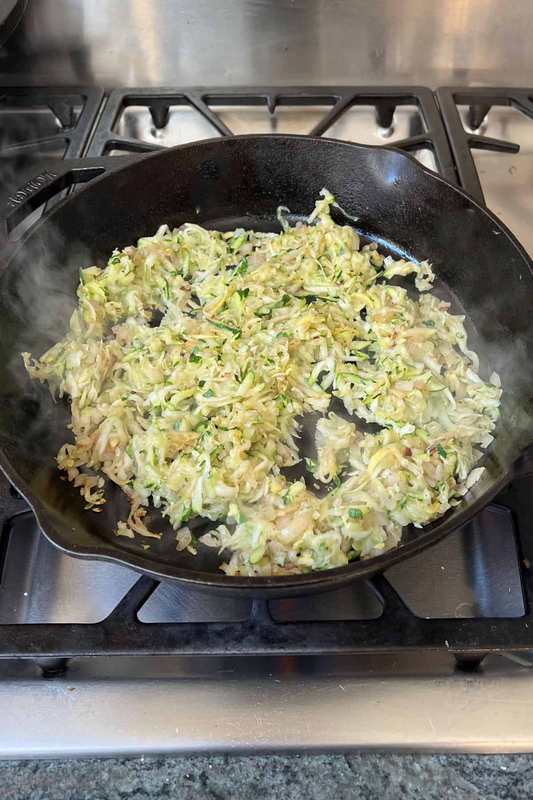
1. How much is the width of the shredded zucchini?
25.0 centimeters
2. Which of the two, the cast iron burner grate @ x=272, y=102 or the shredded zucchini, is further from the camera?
the cast iron burner grate
